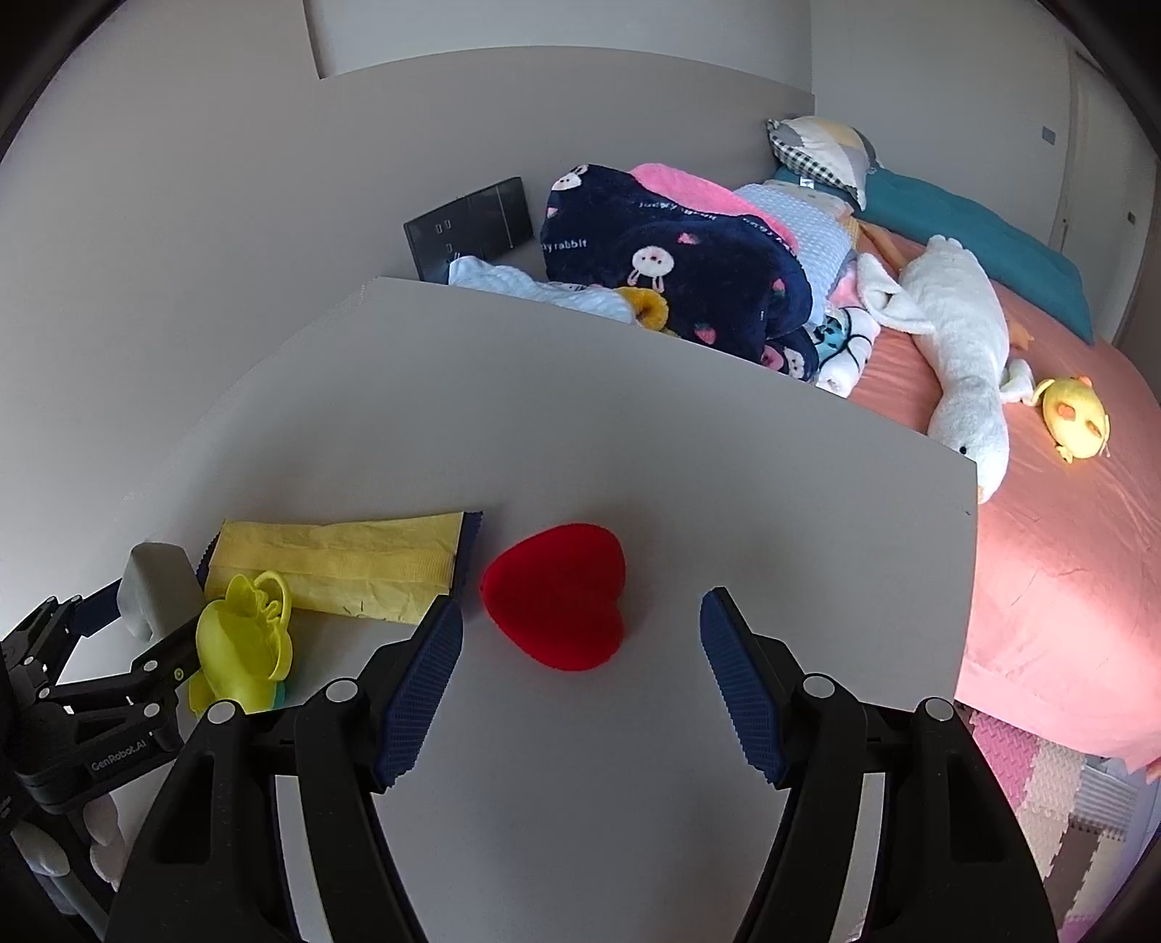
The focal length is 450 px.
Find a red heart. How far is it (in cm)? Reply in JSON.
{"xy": [554, 587], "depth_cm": 13.2}
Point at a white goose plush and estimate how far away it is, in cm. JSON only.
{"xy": [941, 299], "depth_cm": 56.6}
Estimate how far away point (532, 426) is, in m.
0.206
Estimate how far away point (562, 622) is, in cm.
12.7
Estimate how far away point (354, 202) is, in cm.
30.6
